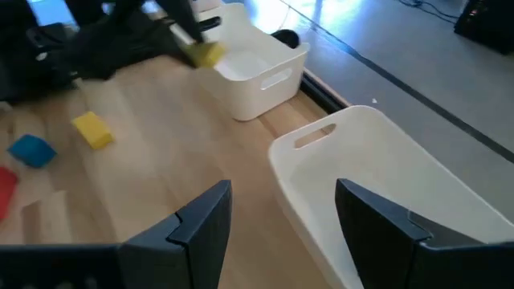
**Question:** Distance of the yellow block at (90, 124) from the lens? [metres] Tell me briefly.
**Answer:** In this image, the depth of the yellow block at (90, 124) is roughly 0.37 m.

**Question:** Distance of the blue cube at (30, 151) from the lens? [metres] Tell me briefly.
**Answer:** In this image, the depth of the blue cube at (30, 151) is roughly 0.32 m.

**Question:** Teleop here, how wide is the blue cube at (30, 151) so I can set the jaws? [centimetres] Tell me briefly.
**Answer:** To fit around the blue cube at (30, 151), the fingers should spread 4 cm.

